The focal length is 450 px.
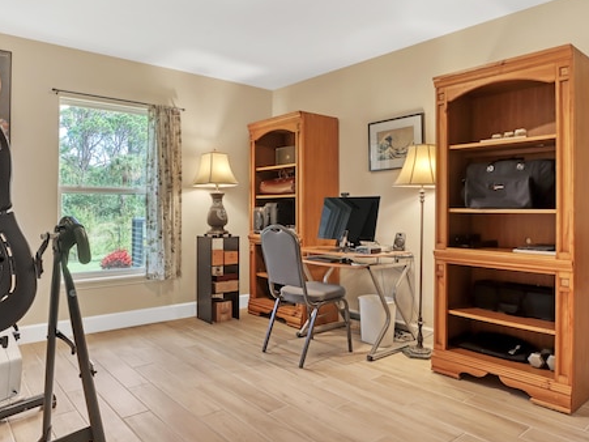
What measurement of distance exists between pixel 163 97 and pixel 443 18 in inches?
108

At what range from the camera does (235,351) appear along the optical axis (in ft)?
12.0

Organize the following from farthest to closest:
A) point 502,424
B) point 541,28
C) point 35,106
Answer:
1. point 35,106
2. point 541,28
3. point 502,424

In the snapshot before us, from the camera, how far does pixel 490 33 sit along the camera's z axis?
11.2 ft

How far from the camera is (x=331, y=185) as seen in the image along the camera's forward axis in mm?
4619

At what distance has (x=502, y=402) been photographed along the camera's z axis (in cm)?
276

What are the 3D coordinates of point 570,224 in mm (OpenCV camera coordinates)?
(1559, 15, 2598)

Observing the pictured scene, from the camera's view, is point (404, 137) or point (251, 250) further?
point (251, 250)

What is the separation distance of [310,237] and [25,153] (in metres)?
2.63

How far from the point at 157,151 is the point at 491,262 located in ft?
10.3

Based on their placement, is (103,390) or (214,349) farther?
(214,349)

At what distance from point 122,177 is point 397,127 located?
2657mm

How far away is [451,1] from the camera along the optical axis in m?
3.10

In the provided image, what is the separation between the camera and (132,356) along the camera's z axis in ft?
11.5

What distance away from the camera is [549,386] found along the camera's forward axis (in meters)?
2.67

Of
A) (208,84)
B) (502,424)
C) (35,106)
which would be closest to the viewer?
(502,424)

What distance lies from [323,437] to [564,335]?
149cm

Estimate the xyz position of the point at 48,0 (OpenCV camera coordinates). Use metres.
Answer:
(-1.71, -1.53, 3.05)

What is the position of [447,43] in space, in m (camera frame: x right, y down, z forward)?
(1.25, -1.46, 3.68)

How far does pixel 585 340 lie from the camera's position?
2.76m

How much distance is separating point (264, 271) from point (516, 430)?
118 inches

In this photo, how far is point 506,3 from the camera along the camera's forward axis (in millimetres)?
3121

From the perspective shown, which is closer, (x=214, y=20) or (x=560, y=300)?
(x=560, y=300)
